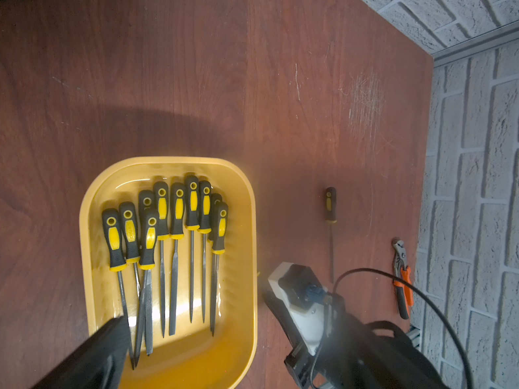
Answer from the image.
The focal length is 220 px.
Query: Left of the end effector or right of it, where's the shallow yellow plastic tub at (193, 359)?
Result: left
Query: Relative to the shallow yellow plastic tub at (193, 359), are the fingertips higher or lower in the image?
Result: higher
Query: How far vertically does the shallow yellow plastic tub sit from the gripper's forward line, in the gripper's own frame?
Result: down by 20.7cm
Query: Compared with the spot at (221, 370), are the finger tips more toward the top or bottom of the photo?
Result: top
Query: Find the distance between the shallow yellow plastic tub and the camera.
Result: roughly 27.6cm
